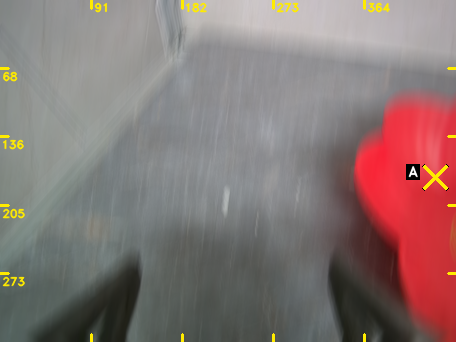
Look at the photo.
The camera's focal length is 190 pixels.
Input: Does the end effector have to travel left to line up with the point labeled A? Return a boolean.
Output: false
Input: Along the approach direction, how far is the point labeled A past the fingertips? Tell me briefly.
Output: 10.4cm or so.
